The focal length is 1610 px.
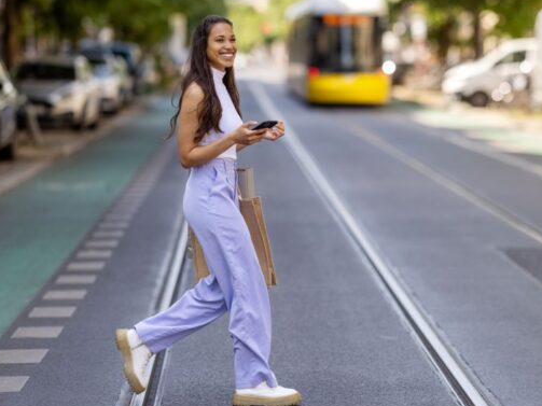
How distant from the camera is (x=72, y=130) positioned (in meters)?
35.4

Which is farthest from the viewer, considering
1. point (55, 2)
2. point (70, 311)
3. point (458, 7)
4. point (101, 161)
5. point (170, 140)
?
point (458, 7)

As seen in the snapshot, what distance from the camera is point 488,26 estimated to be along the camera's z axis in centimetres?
7504

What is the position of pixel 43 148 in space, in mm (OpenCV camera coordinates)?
(-3997, -967, 28532)

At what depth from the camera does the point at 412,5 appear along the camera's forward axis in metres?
64.2

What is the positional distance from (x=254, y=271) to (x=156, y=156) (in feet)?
67.1

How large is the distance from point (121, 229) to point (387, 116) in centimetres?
2680

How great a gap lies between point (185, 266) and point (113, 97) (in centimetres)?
3008

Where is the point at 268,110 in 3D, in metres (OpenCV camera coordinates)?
(-0.06, -2.62, 45.57)

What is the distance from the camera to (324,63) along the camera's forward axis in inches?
1795

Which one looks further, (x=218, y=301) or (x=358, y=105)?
(x=358, y=105)

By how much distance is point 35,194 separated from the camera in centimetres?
2007

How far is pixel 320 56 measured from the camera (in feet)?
150

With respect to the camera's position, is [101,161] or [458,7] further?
[458,7]

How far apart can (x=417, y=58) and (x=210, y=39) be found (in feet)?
210

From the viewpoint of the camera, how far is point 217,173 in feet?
23.6

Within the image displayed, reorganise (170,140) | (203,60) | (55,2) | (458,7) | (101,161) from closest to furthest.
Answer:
(203,60) → (101,161) → (170,140) → (55,2) → (458,7)

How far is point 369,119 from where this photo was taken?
133 ft

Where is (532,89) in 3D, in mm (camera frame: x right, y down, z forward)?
(6815, -2947, 41669)

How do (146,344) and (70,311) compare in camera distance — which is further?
(70,311)

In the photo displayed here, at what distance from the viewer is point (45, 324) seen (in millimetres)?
9869

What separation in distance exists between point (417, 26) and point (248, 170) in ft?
183

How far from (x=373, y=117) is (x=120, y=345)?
34118mm
